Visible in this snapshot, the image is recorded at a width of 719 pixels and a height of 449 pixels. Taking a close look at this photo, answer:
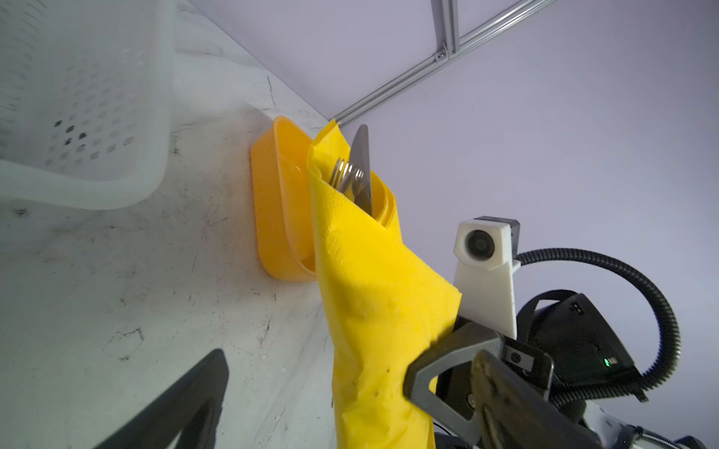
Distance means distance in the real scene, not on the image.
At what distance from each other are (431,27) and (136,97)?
67.1 centimetres

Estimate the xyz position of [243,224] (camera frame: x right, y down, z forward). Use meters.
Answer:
(-0.146, 0.004, 0.340)

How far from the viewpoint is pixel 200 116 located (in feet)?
1.100

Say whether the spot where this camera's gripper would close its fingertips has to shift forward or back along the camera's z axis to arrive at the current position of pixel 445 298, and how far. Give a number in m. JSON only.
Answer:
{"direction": "forward", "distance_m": 0.066}

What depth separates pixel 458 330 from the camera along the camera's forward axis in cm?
17.0

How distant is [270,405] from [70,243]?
0.236m

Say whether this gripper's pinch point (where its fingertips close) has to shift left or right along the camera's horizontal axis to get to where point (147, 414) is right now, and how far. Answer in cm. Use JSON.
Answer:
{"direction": "left", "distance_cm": 5.2}

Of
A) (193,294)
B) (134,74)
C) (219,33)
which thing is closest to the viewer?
(134,74)

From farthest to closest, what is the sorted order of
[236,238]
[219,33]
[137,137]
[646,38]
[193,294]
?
[646,38], [219,33], [236,238], [193,294], [137,137]

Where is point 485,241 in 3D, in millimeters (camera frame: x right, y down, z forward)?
(97, 14, 186)

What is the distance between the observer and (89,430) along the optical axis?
16.5 cm

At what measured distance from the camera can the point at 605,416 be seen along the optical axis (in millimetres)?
263

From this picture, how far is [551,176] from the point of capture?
0.600m

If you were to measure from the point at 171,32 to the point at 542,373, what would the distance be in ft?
1.149

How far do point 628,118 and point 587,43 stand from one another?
187mm

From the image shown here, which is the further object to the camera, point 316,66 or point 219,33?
point 316,66

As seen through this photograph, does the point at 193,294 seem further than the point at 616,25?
No

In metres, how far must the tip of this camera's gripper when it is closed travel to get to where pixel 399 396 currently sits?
0.052

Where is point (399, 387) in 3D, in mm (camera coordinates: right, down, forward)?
(23, 79, 128)

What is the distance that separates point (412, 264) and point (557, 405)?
21.1cm

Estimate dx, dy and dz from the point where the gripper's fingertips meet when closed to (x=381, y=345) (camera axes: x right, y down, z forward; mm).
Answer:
(14, 4, 25)

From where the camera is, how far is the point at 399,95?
763 mm

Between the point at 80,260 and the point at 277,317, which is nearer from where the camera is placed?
the point at 80,260

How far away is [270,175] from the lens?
34.8 centimetres

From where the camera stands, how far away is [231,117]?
0.389m

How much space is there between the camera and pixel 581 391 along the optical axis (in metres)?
0.206

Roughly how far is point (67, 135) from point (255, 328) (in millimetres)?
233
